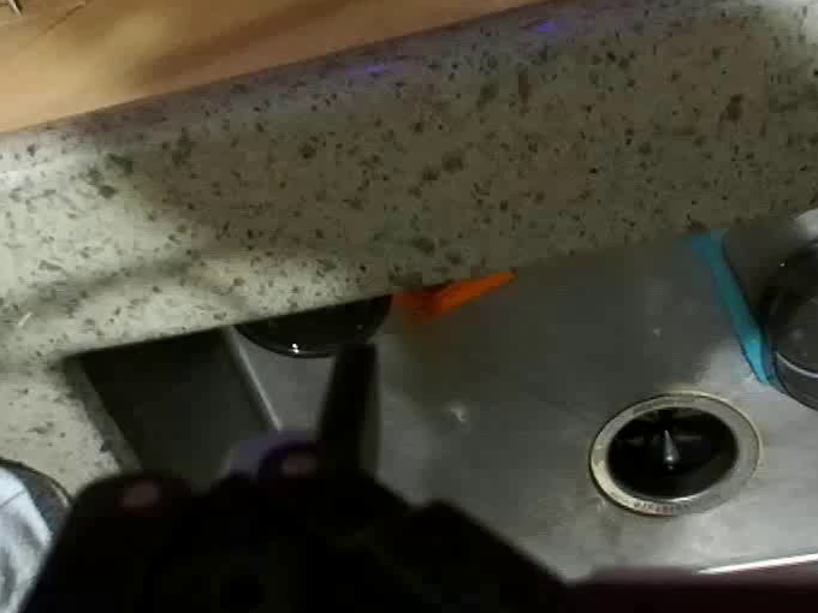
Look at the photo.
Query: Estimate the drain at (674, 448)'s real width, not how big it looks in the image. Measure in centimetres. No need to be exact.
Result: About 12 centimetres
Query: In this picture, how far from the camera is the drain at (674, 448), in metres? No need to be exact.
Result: About 0.61 metres
